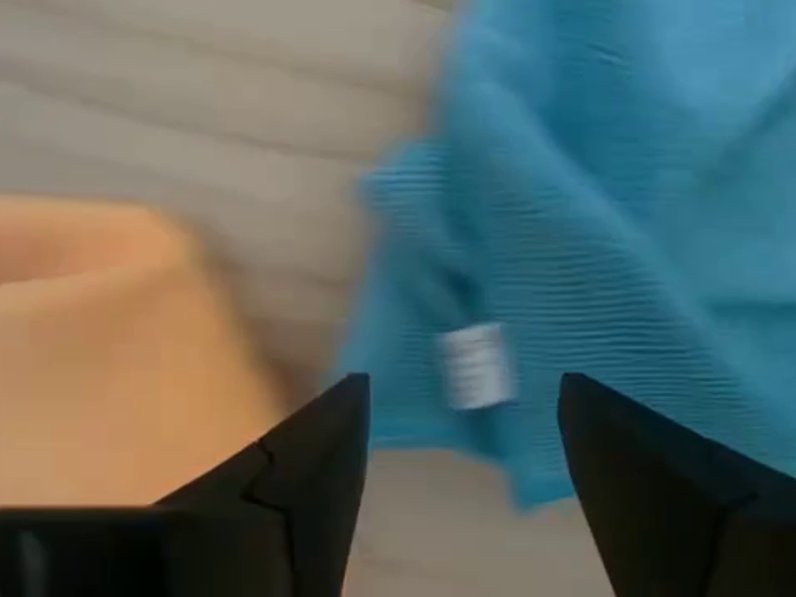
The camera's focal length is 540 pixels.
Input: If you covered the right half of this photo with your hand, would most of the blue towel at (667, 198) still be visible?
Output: No.
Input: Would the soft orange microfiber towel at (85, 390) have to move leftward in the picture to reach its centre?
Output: No.
